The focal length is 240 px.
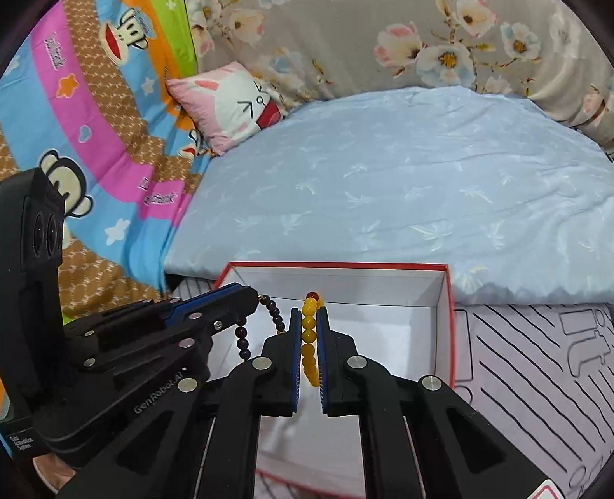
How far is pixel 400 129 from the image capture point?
493mm

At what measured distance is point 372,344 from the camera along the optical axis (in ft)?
0.701

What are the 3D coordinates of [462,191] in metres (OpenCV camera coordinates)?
(0.218, -0.083, 0.282)

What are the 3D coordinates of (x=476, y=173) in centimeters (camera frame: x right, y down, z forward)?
(27.0, -12.4, 30.2)

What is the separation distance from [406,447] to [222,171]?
65.4 cm

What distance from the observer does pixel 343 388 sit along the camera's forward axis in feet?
0.204

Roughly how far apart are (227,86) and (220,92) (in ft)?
0.155

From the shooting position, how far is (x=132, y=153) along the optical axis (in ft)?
1.546

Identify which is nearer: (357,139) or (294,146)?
(357,139)

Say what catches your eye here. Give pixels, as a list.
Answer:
- lilac striped sheet [541,365]
- colourful cartoon sheet [94,112]
- yellow bead bracelet [309,333]

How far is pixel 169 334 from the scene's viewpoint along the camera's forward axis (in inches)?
3.25

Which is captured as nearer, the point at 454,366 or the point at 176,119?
the point at 454,366

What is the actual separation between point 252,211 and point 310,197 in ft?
0.323

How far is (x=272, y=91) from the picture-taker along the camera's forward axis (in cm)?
82.0

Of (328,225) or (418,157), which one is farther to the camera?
(418,157)

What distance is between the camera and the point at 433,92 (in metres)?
0.611

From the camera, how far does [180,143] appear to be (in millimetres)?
605

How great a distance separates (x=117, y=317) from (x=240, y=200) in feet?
1.132
